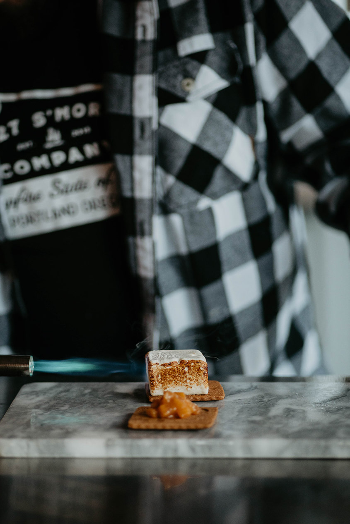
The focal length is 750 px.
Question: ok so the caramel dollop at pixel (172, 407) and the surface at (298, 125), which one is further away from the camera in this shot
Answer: For the caramel dollop at pixel (172, 407) versus the surface at (298, 125), the deeper object is the surface at (298, 125).

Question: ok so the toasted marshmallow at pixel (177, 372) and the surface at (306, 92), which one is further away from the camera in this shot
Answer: For the toasted marshmallow at pixel (177, 372) versus the surface at (306, 92), the deeper object is the surface at (306, 92).

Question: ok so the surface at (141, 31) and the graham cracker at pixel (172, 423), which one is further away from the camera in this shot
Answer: For the surface at (141, 31) versus the graham cracker at pixel (172, 423), the deeper object is the surface at (141, 31).

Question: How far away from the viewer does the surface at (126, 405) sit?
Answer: Looking through the camera, the surface at (126, 405) is about 54.3 centimetres away.

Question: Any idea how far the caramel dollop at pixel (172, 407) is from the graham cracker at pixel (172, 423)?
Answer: The caramel dollop at pixel (172, 407) and the graham cracker at pixel (172, 423) are 1.4 centimetres apart.

